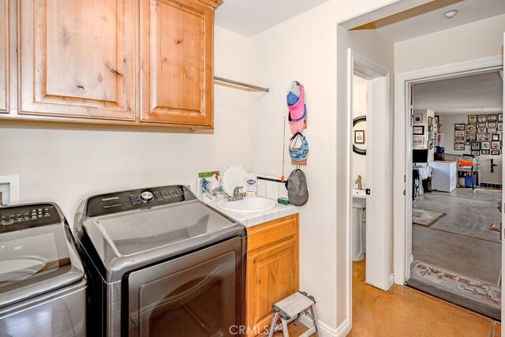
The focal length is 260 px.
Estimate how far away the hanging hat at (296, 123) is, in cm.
198.3
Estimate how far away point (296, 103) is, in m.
1.931
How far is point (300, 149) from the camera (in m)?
1.939
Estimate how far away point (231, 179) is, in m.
2.248
